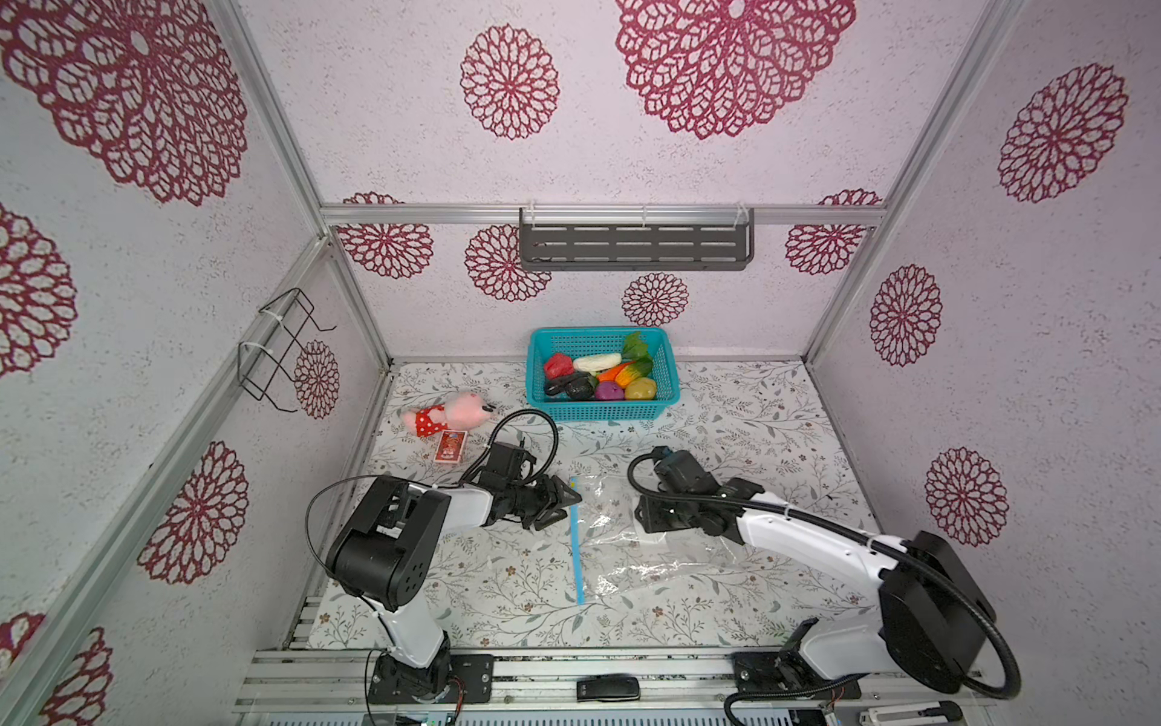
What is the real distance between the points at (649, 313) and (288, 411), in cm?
83.7
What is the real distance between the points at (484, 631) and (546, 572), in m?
0.15
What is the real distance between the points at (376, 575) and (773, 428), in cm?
93.2
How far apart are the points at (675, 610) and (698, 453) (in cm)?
35.8
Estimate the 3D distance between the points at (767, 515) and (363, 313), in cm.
101.9
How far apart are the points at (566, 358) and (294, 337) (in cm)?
60.3
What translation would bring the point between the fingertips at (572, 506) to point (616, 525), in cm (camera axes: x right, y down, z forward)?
9.0, 4.1, 0.5
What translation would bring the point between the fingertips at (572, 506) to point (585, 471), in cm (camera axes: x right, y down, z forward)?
2.8, -5.8, 8.6
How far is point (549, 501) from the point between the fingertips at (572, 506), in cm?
11.3
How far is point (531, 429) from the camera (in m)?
1.09
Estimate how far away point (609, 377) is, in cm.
115.3
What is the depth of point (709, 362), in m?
1.24
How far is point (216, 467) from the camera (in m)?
0.70
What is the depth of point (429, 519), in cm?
50.2
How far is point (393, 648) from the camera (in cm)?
58.9
